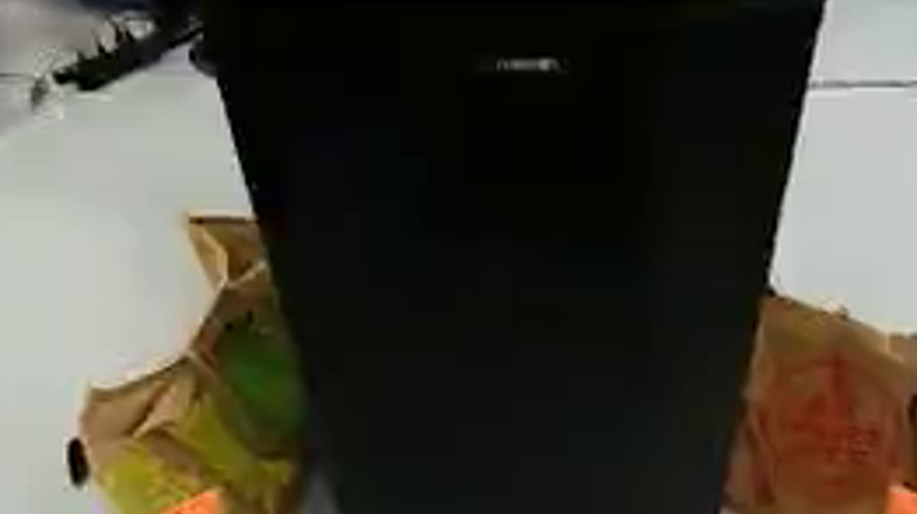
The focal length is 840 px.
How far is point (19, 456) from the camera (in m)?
1.287
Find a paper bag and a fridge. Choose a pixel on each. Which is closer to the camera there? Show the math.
Paper bag: at (222, 393), depth ≈ 111.2 cm
Fridge: at (512, 229), depth ≈ 72.1 cm
Compare the depths: 72.1 < 111.2
Answer: fridge
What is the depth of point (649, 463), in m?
0.916
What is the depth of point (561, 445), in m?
0.899
